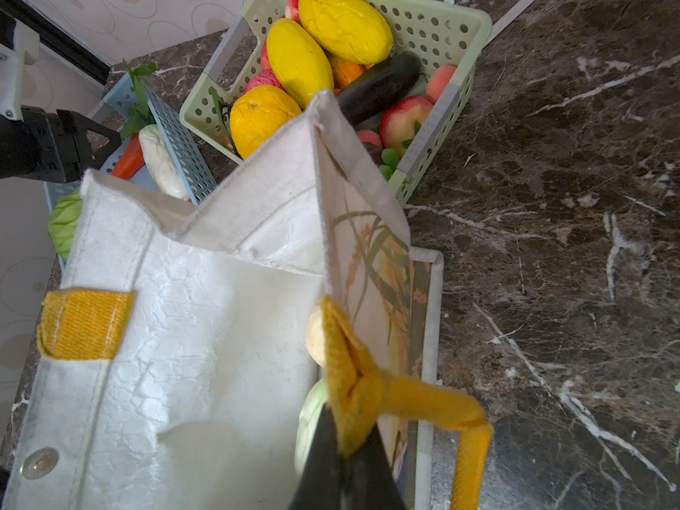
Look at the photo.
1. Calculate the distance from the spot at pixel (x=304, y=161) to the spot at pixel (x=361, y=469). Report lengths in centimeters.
8.8
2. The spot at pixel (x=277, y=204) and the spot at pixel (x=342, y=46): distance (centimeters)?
25.3
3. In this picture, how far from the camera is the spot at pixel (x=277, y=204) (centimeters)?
12.4
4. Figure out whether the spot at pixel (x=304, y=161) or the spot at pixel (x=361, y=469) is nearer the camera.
spot at pixel (x=361, y=469)
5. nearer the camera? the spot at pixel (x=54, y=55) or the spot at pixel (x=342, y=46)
spot at pixel (x=342, y=46)
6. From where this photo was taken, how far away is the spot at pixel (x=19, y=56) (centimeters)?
27.8
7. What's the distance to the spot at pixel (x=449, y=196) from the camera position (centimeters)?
29.7
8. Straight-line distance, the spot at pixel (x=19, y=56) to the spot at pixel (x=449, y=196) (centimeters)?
43.7
